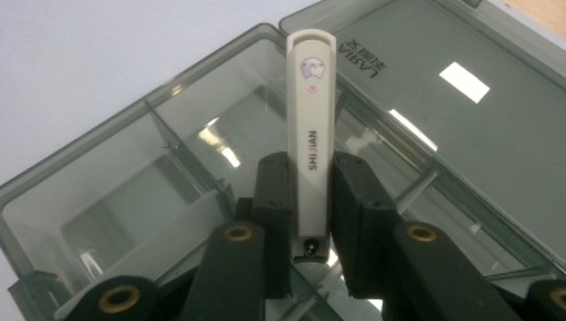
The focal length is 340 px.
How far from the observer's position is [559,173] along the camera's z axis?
17.3 centimetres

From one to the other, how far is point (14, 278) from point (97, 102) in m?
0.09

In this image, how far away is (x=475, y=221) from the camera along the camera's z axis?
6.20 inches

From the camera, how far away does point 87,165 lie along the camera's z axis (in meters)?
0.13

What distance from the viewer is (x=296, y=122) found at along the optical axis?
0.09 metres

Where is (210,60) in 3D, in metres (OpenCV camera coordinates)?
(-0.031, -0.042, 0.141)

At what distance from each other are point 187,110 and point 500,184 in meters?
0.16

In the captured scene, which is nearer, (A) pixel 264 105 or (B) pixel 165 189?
(B) pixel 165 189

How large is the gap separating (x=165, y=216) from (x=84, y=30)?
12.8 cm

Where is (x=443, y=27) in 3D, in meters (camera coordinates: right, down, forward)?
(0.099, -0.083, 0.207)

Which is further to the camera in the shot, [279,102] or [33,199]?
[279,102]

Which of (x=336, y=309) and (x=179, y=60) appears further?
(x=179, y=60)

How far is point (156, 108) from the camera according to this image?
0.13 m

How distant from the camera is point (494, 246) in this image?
153 mm

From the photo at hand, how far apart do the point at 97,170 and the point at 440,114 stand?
0.558ft

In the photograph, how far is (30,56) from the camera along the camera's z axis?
18.3 cm

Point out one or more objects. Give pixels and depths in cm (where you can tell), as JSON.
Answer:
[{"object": "smoky-grey clear compartment box", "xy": [130, 111]}, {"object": "white nail clipper", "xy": [310, 127], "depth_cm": 8.7}]

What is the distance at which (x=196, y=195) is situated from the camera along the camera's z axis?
0.15 metres
